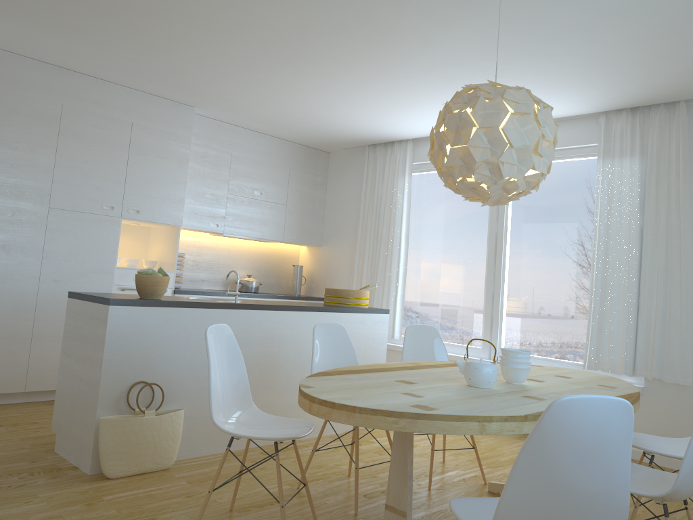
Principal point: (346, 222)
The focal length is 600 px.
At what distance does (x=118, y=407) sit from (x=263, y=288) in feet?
12.3

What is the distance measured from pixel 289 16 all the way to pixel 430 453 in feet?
10.1

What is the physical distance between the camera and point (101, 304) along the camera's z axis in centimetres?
339

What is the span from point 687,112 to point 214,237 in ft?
15.2

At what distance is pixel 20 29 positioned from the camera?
13.6ft

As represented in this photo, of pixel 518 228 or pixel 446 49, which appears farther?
pixel 518 228

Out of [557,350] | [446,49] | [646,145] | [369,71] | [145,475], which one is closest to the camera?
[145,475]

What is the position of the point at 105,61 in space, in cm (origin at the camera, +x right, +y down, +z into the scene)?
(-189, -125, 468)

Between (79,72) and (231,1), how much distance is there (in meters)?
2.17

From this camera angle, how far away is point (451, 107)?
2.91 m

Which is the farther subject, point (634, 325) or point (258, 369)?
point (634, 325)

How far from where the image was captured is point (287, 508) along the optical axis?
3.00 meters

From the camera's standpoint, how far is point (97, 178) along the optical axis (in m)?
5.09

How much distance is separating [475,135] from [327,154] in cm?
460

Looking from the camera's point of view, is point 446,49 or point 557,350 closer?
point 446,49

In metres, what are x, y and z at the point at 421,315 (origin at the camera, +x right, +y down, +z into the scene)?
(0.78, 0.96, 6.16)

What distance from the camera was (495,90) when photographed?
113 inches

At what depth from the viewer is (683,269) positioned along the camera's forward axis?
437cm

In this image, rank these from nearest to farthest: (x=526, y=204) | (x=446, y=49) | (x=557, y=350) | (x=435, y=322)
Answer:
(x=446, y=49), (x=557, y=350), (x=526, y=204), (x=435, y=322)

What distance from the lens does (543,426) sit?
1546 millimetres

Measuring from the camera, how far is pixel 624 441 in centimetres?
162

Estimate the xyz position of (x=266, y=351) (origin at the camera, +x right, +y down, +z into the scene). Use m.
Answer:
(-0.55, 0.88, 4.09)

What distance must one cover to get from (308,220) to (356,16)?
3757mm
